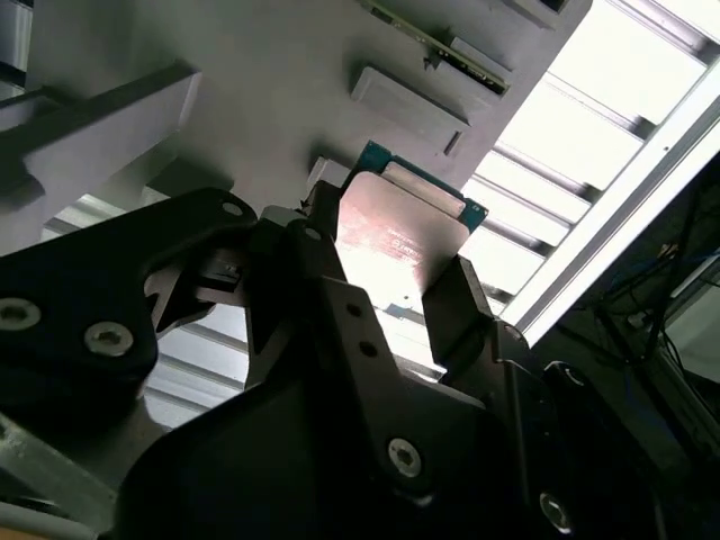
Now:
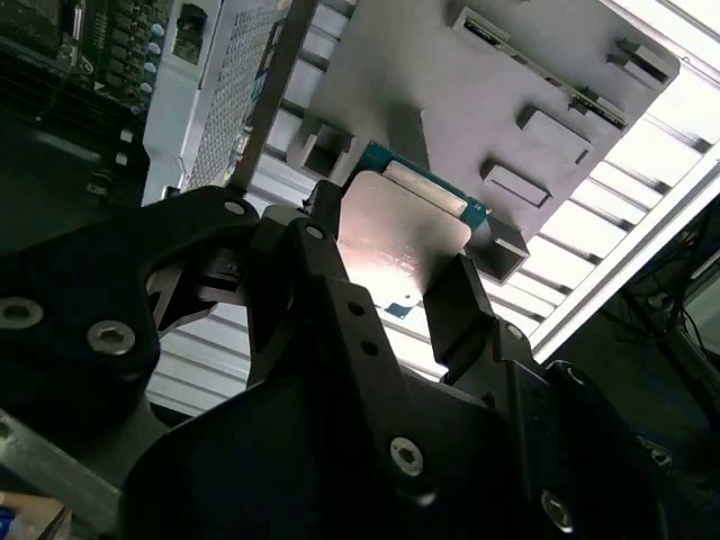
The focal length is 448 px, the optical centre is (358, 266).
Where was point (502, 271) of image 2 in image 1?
hidden
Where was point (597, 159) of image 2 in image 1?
[484, 147]
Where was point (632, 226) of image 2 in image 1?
[553, 248]
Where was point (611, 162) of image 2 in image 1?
[509, 153]
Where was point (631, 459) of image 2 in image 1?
on the gripper
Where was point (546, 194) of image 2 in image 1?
hidden
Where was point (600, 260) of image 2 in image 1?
[512, 296]
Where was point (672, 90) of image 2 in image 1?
[588, 37]
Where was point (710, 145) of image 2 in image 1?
[654, 127]
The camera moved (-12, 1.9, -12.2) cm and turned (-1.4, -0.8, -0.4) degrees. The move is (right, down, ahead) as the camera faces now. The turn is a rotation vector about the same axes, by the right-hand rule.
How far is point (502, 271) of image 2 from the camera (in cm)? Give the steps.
Same point in image 1: hidden, so can't triangulate
Estimated depth ≈ 37.2 cm
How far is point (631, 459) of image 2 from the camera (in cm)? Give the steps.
Same point in image 1: it moves with the camera, so can't triangulate
Estimated depth ≈ 8.9 cm
